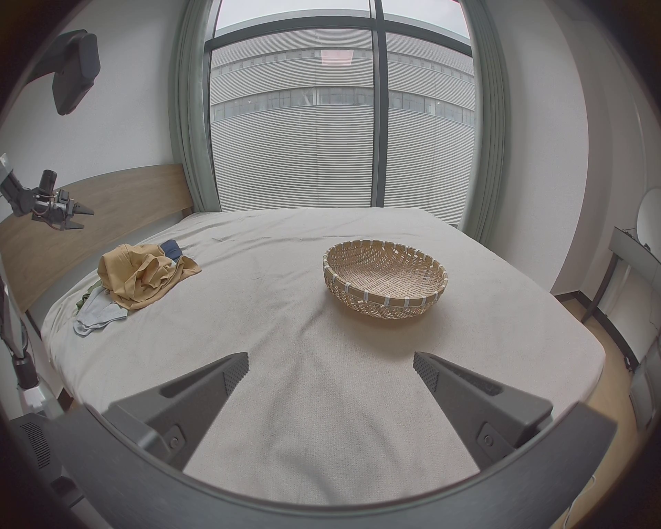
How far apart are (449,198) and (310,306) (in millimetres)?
1567

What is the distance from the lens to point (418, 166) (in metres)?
1.216

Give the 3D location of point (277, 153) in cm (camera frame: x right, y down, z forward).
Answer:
(-42.5, -90.6, 126.9)

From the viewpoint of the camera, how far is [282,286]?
441 mm

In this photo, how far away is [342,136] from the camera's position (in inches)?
47.93

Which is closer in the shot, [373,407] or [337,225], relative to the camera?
[373,407]

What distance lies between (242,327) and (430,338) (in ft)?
1.178

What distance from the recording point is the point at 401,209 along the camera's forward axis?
1280 mm

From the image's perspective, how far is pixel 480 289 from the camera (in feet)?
1.323

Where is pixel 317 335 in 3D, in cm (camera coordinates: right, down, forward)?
(-2.2, 12.6, 30.7)

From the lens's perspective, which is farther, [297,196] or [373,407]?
[297,196]

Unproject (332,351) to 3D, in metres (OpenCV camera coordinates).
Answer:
(0.005, 0.141, 0.277)

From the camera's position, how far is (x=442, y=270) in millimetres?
346

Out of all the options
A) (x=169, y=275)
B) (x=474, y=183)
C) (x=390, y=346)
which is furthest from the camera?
(x=474, y=183)

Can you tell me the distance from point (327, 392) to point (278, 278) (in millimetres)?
327

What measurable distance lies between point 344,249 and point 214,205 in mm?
1420

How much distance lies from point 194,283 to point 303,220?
0.648 metres

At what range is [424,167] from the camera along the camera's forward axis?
3.969ft

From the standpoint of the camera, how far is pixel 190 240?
747 millimetres

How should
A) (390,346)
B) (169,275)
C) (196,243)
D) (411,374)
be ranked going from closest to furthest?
(411,374) → (390,346) → (169,275) → (196,243)

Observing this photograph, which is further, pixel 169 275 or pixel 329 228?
pixel 329 228

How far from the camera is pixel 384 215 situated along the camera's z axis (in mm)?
1086

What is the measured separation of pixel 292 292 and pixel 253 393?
0.241m
